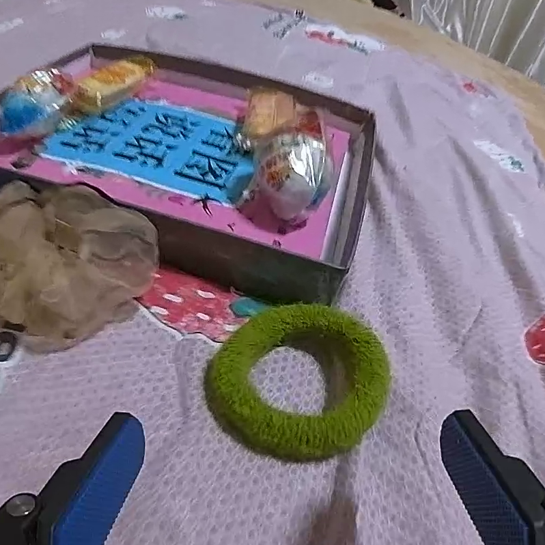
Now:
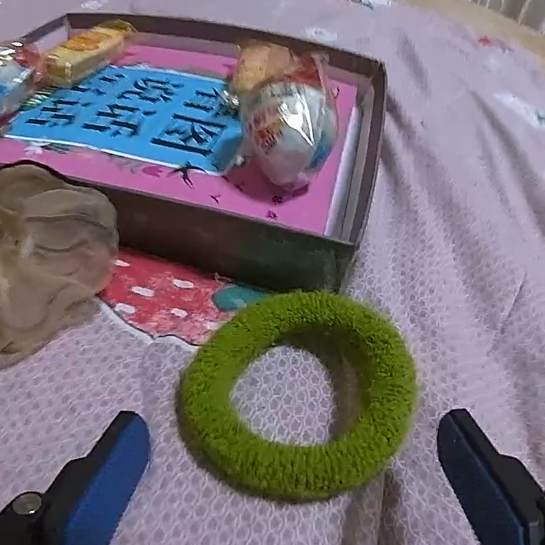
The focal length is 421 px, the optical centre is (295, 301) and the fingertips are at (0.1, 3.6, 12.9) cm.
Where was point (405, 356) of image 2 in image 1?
[382, 354]
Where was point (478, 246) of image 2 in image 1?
[446, 275]
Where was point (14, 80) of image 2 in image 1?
[52, 105]
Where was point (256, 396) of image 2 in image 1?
[265, 382]
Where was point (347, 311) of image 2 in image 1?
[338, 319]
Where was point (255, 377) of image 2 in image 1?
[264, 368]
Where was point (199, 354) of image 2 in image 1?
[222, 347]
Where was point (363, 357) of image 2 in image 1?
[350, 353]
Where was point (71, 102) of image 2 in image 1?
[100, 130]
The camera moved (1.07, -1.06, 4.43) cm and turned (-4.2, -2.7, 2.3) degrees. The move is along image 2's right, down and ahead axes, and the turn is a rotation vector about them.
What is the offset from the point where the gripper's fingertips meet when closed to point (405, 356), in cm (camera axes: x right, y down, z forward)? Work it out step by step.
Same point in image 1: (382, 354)
Lens distortion: small
Corrected for the turn = (382, 354) rotated by (4.2, 2.7, -2.3) degrees = (404, 319)
Shift in y = 319 - 356 = -37 px
Pixels from centre = 319 - 301 = 18 px
Depth = (focal length · move down - pixels from centre · move ahead) / shift = (421 · (-1.06) - 18 · 4.43) / (-37) = (-446.26 - 79.74) / (-37) = -526 / (-37) = 14.2 cm
Right of the camera = (x - centre x) · depth / focal length = (405 - 295) · 14.2 / 421 = 3.7 cm
Down from the camera = (y - centre y) · depth / focal length = (356 - 301) · 14.2 / 421 = 1.9 cm
From the fingertips = (right, down, depth) - fingertips = (3.7, 1.9, 14.2) - (0.1, 3.6, 12.9) = (3.6, -1.7, 1.3) cm
Between the fingers? no
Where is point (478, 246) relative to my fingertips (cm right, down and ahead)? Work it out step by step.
Same point in image 1: (446, 275)
Lens distortion: too large to triangulate
Depth by eye ≈ 21.7 cm
Right of the camera ≈ 10.2 cm
Down from the camera ≈ -3.0 cm
From the fingertips = (right, down, depth) - fingertips = (10.2, -3.0, 21.7) - (0.1, 3.6, 12.9) = (10.1, -6.6, 8.8) cm
Between the fingers? no
